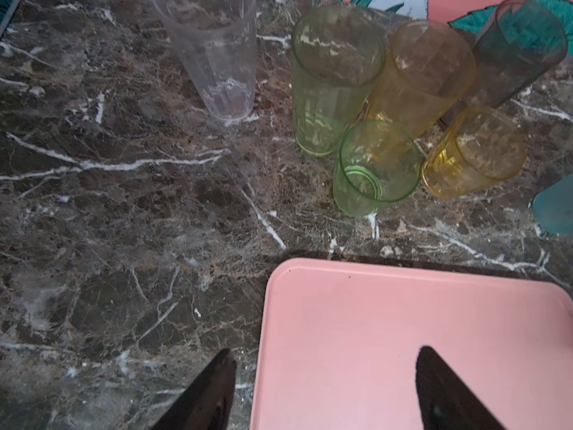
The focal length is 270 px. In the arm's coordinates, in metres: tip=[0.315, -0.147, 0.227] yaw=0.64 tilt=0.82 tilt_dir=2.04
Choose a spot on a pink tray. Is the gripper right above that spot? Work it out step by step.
Pink tray: at (351, 317)
Where the gripper would land: (284, 327)
Offset right in the image: about 0.072 m
Offset up in the image: about 0.008 m
Image right, in the arm's axes = (cos(yaw), sin(yaw)) = (cos(0.64), sin(0.64)) = (0.802, 0.597)
Image up, in the arm's axes = (-sin(yaw), cos(yaw)) = (-0.597, 0.802)
Move = offset right * image right + offset up * image up = 0.072 * (0.802, 0.597) + 0.008 * (-0.597, 0.802) = (0.053, 0.049) m
Target = tip + move = (0.315, -0.147) + (0.053, 0.049) = (0.368, -0.098) m
Distance to move = sqrt(0.053^2 + 0.049^2) = 0.072 m
Lined up (within 0.02 m)? 0.072 >= 0.02, so no
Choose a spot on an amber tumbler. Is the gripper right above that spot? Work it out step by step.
Amber tumbler: at (459, 174)
Where the gripper would land: (284, 327)
Offset right in the image: about 0.178 m
Offset up in the image: about 0.145 m
Image right, in the arm's axes = (cos(yaw), sin(yaw)) = (cos(0.64), sin(0.64)) = (0.802, 0.597)
Image up, in the arm's axes = (-sin(yaw), cos(yaw)) = (-0.597, 0.802)
Move = offset right * image right + offset up * image up = 0.178 * (0.802, 0.597) + 0.145 * (-0.597, 0.802) = (0.056, 0.223) m
Target = tip + move = (0.315, -0.147) + (0.056, 0.223) = (0.371, 0.076) m
Distance to move = sqrt(0.056^2 + 0.223^2) = 0.230 m
Lined up (within 0.02 m)? 0.230 >= 0.02, so no
